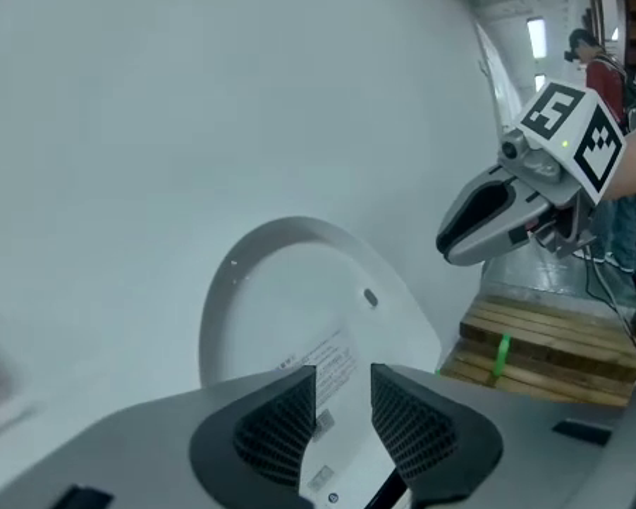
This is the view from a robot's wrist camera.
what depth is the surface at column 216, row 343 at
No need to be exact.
23cm
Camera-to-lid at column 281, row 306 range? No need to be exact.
29cm
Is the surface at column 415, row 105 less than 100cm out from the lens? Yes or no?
Yes
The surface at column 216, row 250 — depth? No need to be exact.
32cm
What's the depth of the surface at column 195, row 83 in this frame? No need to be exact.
27cm
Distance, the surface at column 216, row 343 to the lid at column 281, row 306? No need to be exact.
10cm
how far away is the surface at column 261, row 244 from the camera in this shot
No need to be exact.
28cm
